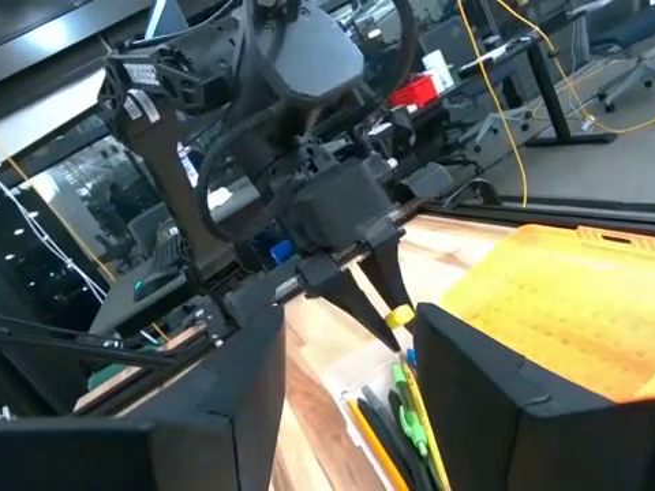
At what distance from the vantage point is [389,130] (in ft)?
7.640

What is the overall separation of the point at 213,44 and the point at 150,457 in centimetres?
33.4

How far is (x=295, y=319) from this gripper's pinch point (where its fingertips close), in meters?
0.572

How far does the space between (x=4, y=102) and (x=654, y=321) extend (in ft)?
12.602

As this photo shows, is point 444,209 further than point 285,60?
Yes

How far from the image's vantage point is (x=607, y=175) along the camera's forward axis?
7.997ft

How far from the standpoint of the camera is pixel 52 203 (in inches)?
128.19

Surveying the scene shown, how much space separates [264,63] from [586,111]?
11.954 feet

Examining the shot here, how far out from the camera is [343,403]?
16.88 inches

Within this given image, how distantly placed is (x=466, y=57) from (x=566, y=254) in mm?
2752

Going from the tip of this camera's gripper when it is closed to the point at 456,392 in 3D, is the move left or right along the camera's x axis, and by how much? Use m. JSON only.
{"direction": "right", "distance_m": 0.018}

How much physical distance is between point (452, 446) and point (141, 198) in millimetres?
3756

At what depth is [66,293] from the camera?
10.921 feet

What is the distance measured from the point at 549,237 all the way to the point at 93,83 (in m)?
3.598

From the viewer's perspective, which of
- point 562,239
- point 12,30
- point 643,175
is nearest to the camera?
point 562,239

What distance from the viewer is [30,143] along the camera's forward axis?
10.227ft

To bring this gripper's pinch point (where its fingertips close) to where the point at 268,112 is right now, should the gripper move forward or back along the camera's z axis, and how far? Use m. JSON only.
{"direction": "forward", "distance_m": 0.152}

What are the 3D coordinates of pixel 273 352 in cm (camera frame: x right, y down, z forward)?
(-1.0, 2.0, 8.1)

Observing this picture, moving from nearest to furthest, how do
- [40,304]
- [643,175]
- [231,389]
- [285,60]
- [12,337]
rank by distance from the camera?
[231,389] < [285,60] < [12,337] < [643,175] < [40,304]

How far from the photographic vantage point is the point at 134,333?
100.9 centimetres

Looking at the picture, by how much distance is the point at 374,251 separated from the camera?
0.992 ft

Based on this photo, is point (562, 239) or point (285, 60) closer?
point (285, 60)

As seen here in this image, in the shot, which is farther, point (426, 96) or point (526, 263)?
point (426, 96)

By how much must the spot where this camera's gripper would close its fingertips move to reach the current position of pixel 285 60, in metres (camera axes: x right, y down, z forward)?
(-0.028, -0.119, 0.129)

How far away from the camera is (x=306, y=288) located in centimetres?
30.3

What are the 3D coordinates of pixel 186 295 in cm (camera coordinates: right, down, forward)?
(-33.7, 11.9, 103.8)

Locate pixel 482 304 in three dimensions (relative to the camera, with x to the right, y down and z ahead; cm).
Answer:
(15.8, 6.1, 46.1)
